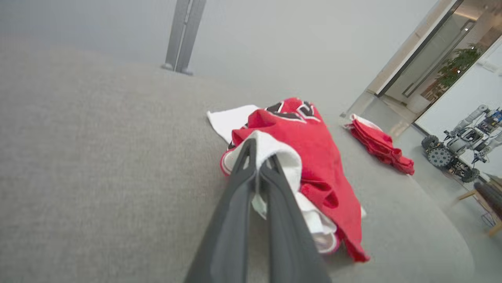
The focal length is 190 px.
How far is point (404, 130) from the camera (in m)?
2.845
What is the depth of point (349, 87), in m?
1.039
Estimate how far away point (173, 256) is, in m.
0.145
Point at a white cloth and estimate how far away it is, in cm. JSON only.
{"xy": [229, 120], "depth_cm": 30.0}
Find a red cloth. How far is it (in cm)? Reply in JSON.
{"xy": [375, 140], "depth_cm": 45.8}
